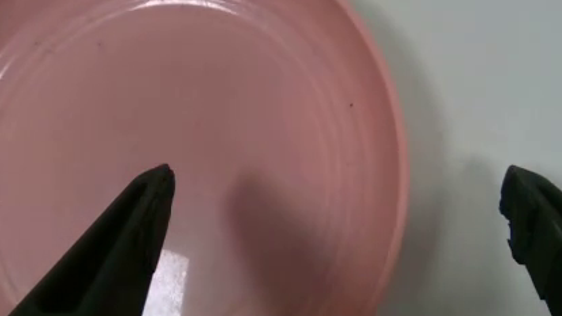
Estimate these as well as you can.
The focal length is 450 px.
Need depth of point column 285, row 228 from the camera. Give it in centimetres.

Roughly 14.3 centimetres.

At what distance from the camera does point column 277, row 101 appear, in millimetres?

Roughly 150 millimetres.

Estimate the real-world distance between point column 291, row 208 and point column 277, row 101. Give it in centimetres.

Roughly 3.6 centimetres.

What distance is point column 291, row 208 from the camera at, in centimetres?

Roughly 14.4 centimetres.

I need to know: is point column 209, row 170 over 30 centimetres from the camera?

No.

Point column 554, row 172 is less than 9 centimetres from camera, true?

No.

